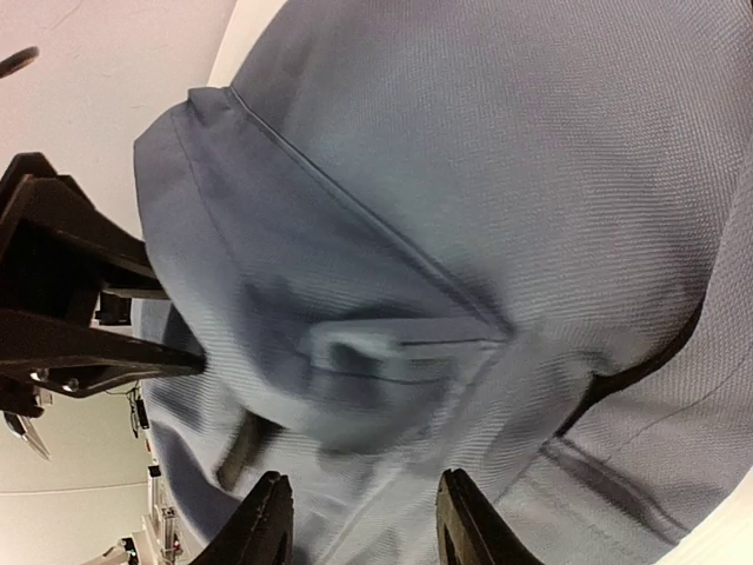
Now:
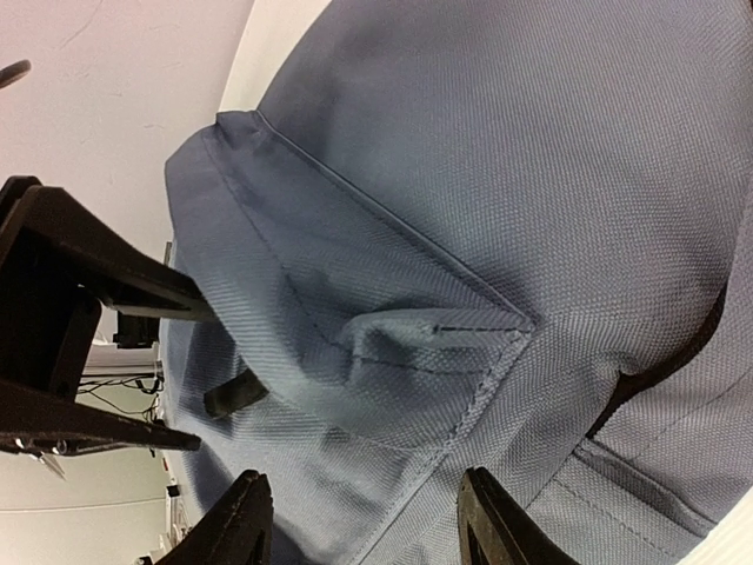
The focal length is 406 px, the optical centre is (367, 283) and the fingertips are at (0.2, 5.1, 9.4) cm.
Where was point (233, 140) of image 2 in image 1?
[204, 118]
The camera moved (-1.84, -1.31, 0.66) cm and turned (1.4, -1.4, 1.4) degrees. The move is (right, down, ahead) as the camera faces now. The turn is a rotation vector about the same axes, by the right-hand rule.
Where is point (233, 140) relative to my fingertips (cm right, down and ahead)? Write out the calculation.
Match in image 1: (204, 118)
Lens distortion: too large to triangulate
Depth by eye ~ 19.6 cm
Right of the camera ~ -7.0 cm
Down from the camera ~ -7.5 cm
From the fingertips = (right, down, depth) - fingertips = (-7.0, -7.5, 19.6) - (0.2, 5.1, 9.4) = (-7.2, -12.6, 10.2) cm
Between the fingers? no
